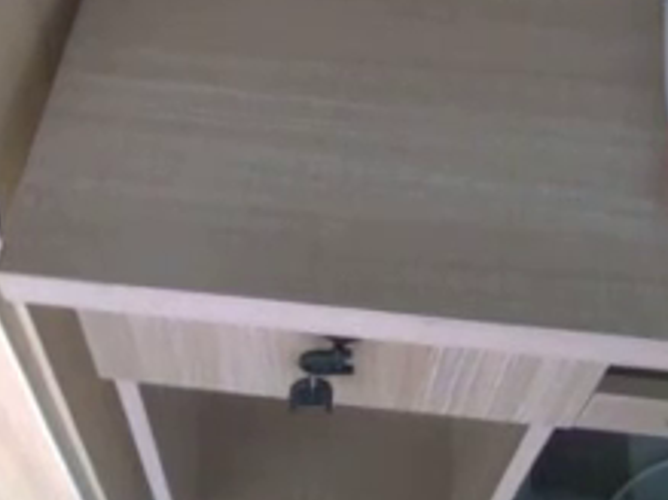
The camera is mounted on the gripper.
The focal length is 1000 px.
How do the surface at (x=446, y=458) and the surface at (x=324, y=150) compare, which is closer to the camera?
the surface at (x=324, y=150)
Quick one: depth of the surface at (x=449, y=150)?
approximately 20.7in
Depth estimate for the surface at (x=419, y=394), please.
approximately 22.5in
Along the viewing direction, how far away is the surface at (x=175, y=278)?
approximately 18.7in
I'm wondering how far the surface at (x=446, y=458) is from the surface at (x=175, y=278).
approximately 24.5in
How far would I have to move to get from the surface at (x=324, y=150) to the surface at (x=449, y=150) in a straight line?
approximately 2.5in
What distance is the surface at (x=498, y=77) from the camera at?
approximately 22.0in
From this vantage point, how far off is the surface at (x=59, y=196)?
approximately 19.6in
